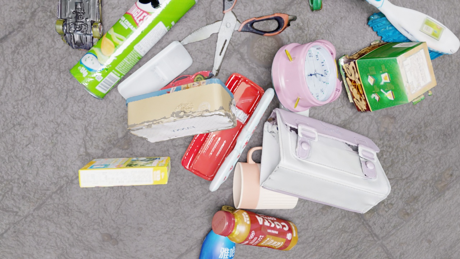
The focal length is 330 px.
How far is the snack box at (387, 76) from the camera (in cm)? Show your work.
Opposite edges: (342, 76), (435, 76)
True size across the view ≈ 16.3 cm
Size in pixels = 435 − 342 = 93 px
Depth = focal length × true size ÷ size in pixels = 330 × 16.3 ÷ 93 = 57.8 cm
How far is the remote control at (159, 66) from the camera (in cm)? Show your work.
Opposite edges: (124, 98), (186, 50)
True size across the view ≈ 13.8 cm
Size in pixels = √((186 − 124)² + (98 − 50)²) = 78 px
Depth = focal length × true size ÷ size in pixels = 330 × 13.8 ÷ 78 = 58.4 cm
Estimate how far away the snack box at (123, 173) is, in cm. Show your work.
Opposite edges: (78, 173), (170, 170)
True size across the view ≈ 15.8 cm
Size in pixels = √((170 − 78)² + (173 − 170)²) = 92 px
Depth = focal length × true size ÷ size in pixels = 330 × 15.8 ÷ 92 = 56.7 cm
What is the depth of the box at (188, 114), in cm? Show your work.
Opposite edges: (127, 120), (234, 101)
True size across the view ≈ 17.8 cm
Size in pixels = √((234 − 127)² + (120 − 101)²) = 109 px
Depth = focal length × true size ÷ size in pixels = 330 × 17.8 ÷ 109 = 53.9 cm
